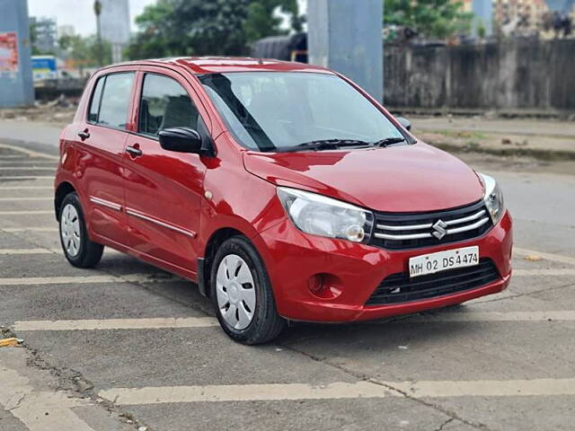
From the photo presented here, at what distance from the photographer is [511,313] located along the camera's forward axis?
18.1 feet

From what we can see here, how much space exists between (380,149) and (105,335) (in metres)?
2.09

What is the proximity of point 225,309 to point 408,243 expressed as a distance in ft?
3.97

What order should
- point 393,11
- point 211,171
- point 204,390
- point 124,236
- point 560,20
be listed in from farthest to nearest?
point 393,11
point 560,20
point 124,236
point 211,171
point 204,390

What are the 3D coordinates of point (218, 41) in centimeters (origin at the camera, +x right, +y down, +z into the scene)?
(-426, -1078, 5197)

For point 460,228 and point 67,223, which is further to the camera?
point 67,223

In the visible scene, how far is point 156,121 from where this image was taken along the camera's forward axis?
5.98 metres

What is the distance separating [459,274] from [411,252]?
44 centimetres

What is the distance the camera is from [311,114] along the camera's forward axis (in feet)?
18.6

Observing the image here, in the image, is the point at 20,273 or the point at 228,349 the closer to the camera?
the point at 228,349

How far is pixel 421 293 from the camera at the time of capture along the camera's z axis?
4.68 metres

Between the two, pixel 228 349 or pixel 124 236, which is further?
pixel 124 236

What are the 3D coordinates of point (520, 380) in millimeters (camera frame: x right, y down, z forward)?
(1190, 842, 4281)

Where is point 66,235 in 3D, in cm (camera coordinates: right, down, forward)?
(-188, 17, 714)

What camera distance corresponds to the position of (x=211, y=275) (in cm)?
514

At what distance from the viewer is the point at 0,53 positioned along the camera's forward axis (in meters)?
34.0

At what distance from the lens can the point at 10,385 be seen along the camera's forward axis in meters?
4.38

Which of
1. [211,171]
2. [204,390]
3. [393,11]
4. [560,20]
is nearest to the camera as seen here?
[204,390]

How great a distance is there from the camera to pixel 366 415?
3867 millimetres

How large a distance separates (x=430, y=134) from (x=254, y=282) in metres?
13.2

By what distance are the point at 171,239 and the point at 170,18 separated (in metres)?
49.7

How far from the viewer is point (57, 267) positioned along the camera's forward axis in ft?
23.3

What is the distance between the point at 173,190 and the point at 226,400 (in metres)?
1.78
